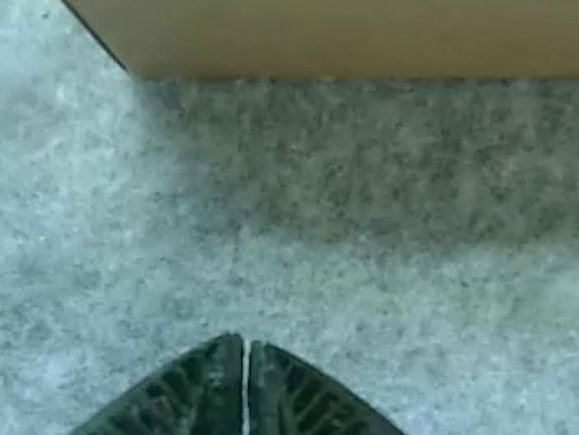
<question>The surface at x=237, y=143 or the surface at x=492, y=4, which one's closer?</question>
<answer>The surface at x=492, y=4.</answer>
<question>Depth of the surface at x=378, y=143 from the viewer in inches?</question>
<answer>~5.5 inches.</answer>
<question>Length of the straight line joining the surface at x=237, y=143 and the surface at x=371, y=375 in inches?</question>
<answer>~2.0 inches.</answer>
